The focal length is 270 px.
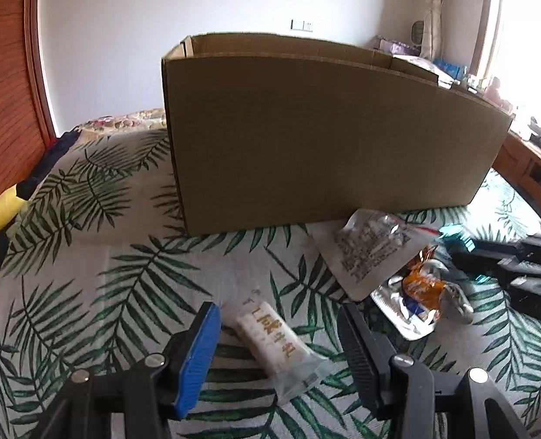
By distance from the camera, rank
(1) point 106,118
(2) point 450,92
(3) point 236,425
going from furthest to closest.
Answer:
(1) point 106,118 → (2) point 450,92 → (3) point 236,425

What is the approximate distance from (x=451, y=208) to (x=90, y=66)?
83.19 inches

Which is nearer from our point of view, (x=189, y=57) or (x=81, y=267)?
(x=189, y=57)

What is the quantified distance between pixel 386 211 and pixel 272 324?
0.149m

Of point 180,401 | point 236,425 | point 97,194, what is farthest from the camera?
point 97,194

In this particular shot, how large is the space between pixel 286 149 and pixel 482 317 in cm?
18.6

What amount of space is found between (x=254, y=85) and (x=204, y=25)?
1.859 meters

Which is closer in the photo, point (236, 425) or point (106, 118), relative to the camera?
point (236, 425)

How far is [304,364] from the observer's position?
11.3cm

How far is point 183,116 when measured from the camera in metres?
0.122

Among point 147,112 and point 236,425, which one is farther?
point 147,112

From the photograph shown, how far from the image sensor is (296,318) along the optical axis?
0.144 metres

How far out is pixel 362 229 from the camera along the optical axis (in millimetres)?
172

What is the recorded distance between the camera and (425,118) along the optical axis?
5.98 inches

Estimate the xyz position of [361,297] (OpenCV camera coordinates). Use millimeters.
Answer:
(55, 47, 151)

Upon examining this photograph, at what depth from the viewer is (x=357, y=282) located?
0.156m

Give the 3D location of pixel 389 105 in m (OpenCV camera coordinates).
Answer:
(0.071, -0.071, 0.141)

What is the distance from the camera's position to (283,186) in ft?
0.561

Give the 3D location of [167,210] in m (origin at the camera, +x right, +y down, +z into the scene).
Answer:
(-0.083, -0.008, 0.205)

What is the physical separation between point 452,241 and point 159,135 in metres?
0.337

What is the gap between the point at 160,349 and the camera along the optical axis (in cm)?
12.3

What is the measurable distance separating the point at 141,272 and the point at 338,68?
6.62 inches

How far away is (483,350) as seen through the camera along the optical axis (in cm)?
12.3
